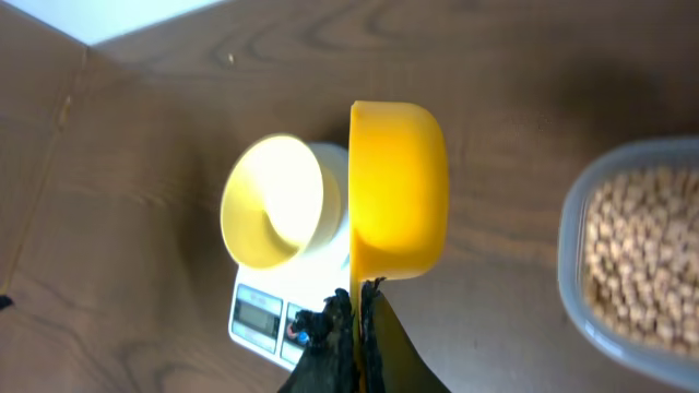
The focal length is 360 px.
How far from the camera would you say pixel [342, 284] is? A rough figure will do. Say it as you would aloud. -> Thirty-two centimetres
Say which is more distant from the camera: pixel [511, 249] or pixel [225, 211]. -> Pixel [225, 211]
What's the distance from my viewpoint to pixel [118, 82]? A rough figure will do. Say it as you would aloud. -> Seventy-two centimetres
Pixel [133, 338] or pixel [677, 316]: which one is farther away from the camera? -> Pixel [133, 338]
